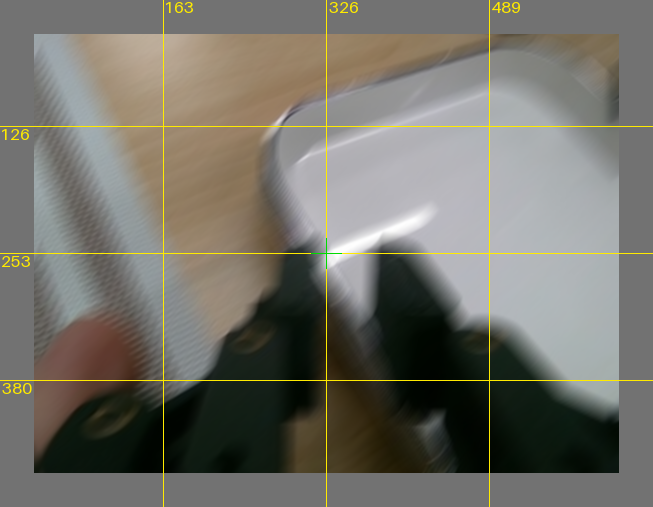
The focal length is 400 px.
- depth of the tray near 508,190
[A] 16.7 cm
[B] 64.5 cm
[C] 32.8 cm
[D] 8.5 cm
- [A] 16.7 cm
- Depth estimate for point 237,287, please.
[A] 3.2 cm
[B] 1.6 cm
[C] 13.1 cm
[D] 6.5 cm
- [C] 13.1 cm
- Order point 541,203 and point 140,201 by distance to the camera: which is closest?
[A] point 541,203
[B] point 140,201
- [B] point 140,201
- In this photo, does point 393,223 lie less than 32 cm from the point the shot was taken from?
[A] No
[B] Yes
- [B] Yes
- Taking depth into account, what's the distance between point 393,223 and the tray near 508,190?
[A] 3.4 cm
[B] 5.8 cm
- [B] 5.8 cm
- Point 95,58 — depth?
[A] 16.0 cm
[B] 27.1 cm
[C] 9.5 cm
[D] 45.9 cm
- [A] 16.0 cm
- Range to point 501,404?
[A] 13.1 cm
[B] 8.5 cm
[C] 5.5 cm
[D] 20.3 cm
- [C] 5.5 cm
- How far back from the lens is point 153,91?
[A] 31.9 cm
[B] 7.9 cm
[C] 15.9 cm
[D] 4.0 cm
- [C] 15.9 cm
